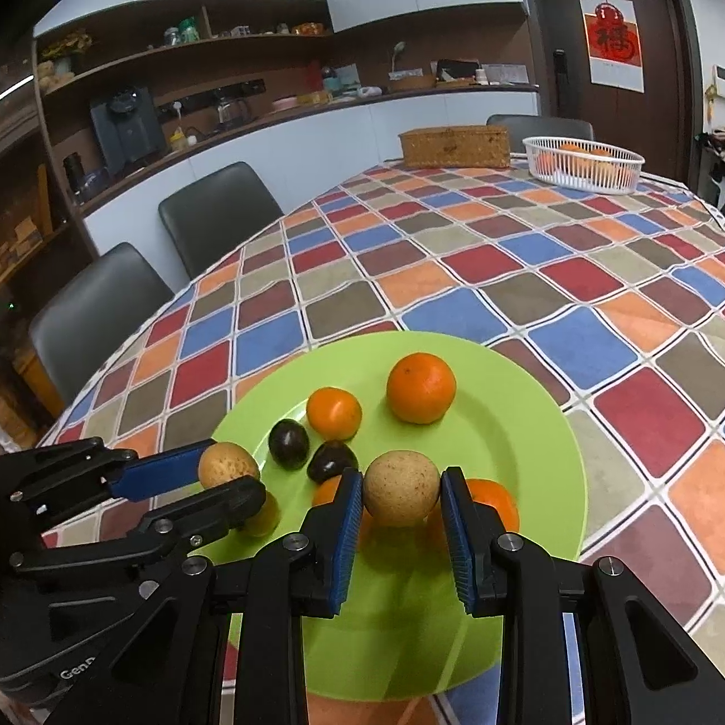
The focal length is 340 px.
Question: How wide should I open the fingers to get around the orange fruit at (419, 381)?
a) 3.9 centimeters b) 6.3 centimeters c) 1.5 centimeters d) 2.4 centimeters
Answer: a

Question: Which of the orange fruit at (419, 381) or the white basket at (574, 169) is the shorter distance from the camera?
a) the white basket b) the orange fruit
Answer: b

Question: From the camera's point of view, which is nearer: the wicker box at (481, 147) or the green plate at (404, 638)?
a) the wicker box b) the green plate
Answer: b

